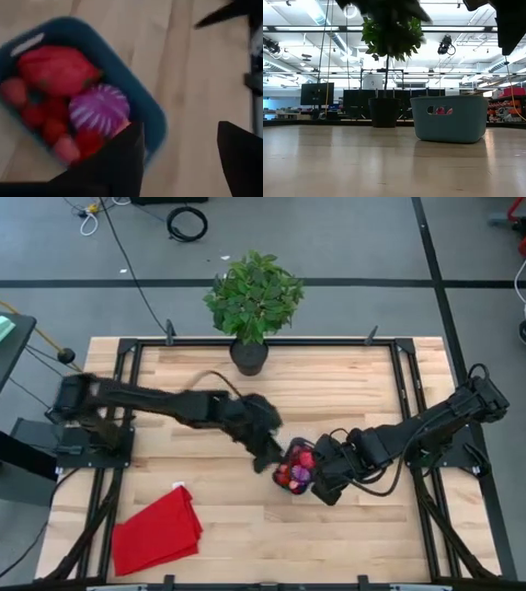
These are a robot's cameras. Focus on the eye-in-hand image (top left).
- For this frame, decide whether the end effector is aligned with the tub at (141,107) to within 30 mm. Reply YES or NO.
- NO
